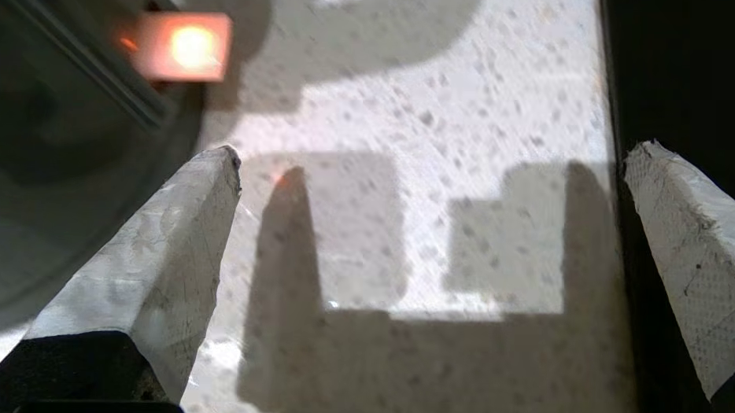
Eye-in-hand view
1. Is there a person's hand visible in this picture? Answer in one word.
No
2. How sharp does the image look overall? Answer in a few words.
Somewhat soft and blurry
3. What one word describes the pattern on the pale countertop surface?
Speckled
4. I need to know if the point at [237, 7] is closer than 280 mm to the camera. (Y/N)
Y.
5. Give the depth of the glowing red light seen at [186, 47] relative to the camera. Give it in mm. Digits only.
122
